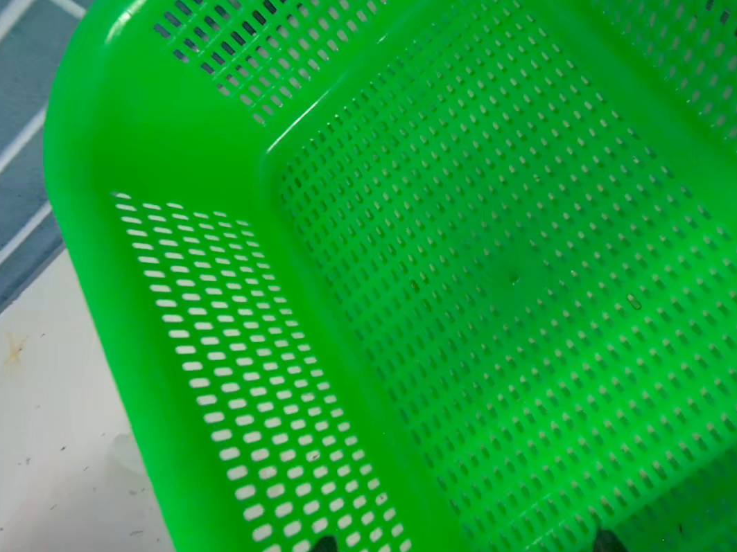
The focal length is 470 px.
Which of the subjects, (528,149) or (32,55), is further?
(32,55)

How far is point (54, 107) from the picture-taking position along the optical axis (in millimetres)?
235

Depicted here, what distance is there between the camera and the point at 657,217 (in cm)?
18.9

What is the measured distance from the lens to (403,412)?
23.4 cm

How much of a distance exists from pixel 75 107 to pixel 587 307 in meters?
0.241

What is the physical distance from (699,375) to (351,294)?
0.560 ft

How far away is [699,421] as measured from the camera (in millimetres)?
170

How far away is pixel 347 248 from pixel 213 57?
0.355ft

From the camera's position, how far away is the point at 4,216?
0.378m

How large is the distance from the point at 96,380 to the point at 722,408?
0.363m

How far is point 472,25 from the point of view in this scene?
249 millimetres

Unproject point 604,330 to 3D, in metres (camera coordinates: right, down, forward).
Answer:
(0.106, 0.023, 0.193)

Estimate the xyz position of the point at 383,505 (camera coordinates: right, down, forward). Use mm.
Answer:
(9, 96, 209)

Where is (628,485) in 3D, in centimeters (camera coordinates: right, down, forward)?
(11.1, 8.4, 18.1)

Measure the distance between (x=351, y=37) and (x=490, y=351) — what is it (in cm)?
17.5

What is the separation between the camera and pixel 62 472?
34.5 centimetres

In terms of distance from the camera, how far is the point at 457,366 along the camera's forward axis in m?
0.224

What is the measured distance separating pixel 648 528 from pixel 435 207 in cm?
16.8

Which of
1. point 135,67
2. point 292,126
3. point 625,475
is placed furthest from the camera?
point 292,126

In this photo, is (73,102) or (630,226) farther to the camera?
(73,102)

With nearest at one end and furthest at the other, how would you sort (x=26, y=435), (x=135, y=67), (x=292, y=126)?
1. (x=135, y=67)
2. (x=292, y=126)
3. (x=26, y=435)

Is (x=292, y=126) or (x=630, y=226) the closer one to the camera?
(x=630, y=226)

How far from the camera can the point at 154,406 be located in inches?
7.11
